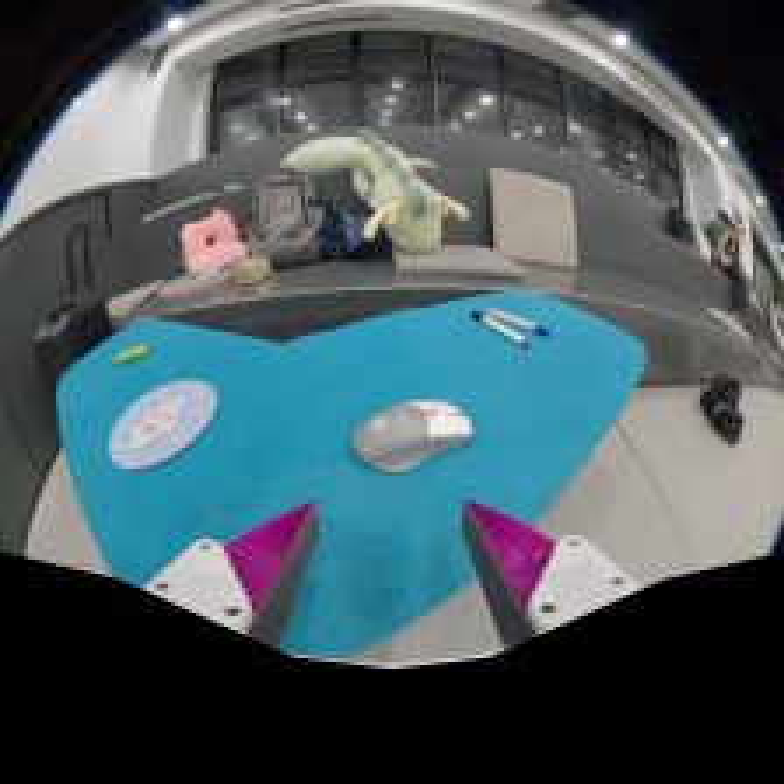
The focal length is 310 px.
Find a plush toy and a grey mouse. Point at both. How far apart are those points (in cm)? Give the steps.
Plush toy: pixel (411, 211), depth ≈ 93.0 cm
Grey mouse: pixel (404, 435), depth ≈ 29.3 cm
Difference in the image plane ≈ 66.4 cm
Depth difference = 93.0 - 29.3 = 63.7 cm
Distance = sqrt(difference in the image plane^2 + depth difference^2) = sqrt(66.4^2 + 63.7^2) = 92.0 cm
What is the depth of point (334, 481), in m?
0.281
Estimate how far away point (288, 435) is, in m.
0.331
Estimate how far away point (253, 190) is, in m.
1.065
